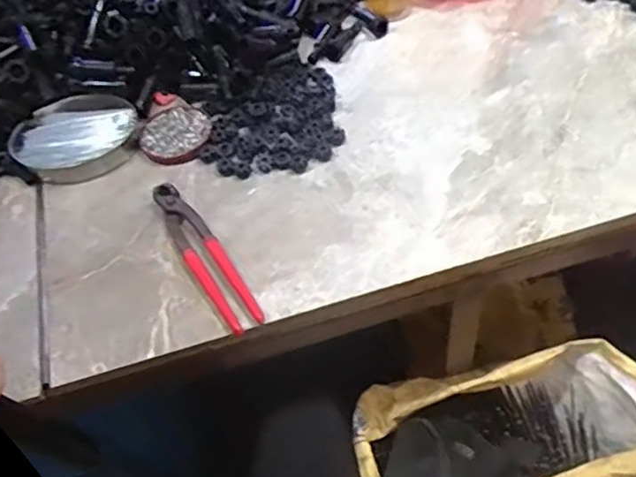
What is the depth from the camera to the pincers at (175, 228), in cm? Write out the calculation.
Edge pixels: (155, 186), (244, 330)
Physical size across the line of sight ≈ 16.5 cm
Size in pixels = √((244 - 155)² + (330 - 186)²) = 169 px
Focal length ≈ 640 px
Distance from the camera = focal length · physical size / size in pixels = 640 · 16.5 / 169 = 62.5 cm
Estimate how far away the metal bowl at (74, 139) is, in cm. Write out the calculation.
Edge pixels: (11, 157), (138, 115)
Physical size across the line of sight ≈ 15.2 cm
Size in pixels = √((138 - 11)² + (157 - 115)²) = 134 px
Distance from the camera = focal length · physical size / size in pixels = 640 · 15.2 / 134 = 72.6 cm
